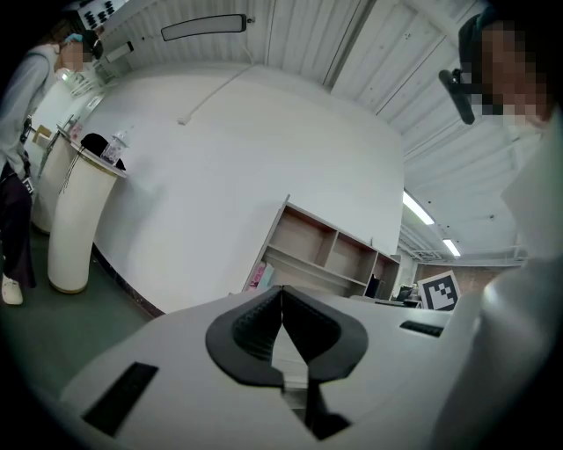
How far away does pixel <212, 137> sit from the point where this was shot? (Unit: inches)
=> 30.2 in.
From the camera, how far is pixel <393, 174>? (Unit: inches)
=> 38.4 in.
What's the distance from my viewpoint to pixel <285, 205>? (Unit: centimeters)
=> 62.9 cm.
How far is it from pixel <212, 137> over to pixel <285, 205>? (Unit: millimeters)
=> 724 mm.
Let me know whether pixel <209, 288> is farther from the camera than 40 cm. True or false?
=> True.
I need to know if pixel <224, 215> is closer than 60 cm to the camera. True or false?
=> False.
